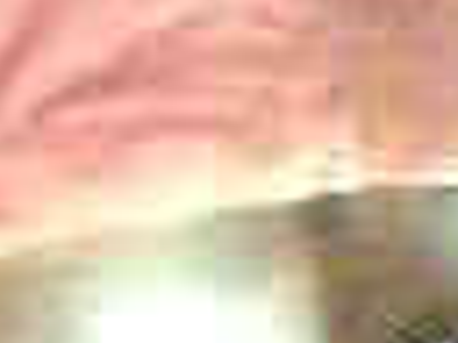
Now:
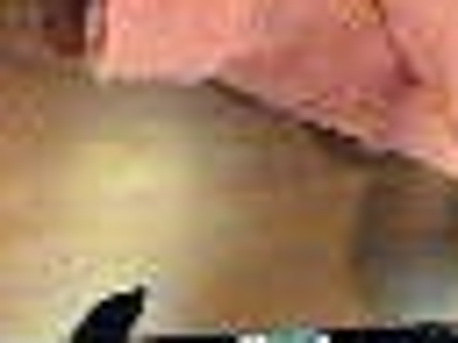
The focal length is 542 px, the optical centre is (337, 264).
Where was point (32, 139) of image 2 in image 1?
out of view
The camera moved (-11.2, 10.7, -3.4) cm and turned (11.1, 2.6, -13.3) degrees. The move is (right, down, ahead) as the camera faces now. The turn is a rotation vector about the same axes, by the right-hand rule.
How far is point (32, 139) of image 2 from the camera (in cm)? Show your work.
Match in image 1: out of view, so can't triangulate
Depth by eye: about 17.6 cm
